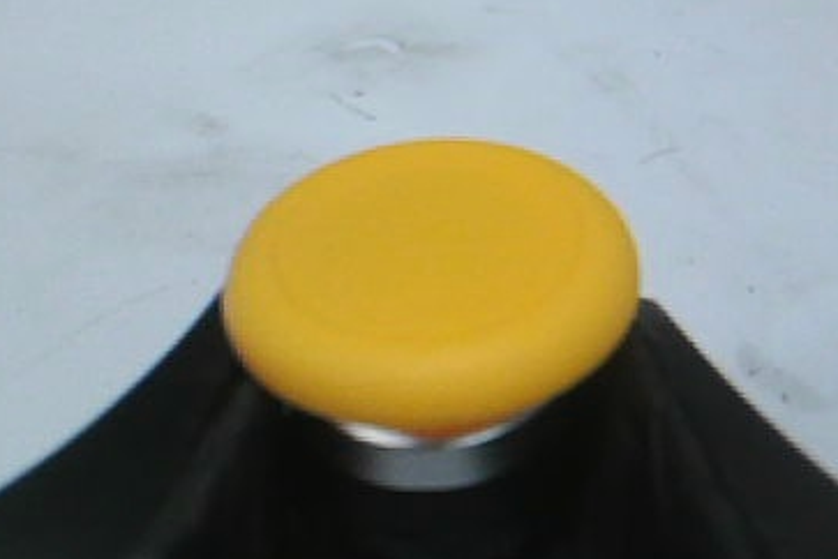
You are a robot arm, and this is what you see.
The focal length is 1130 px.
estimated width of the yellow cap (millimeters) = 38
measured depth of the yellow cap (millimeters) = 101
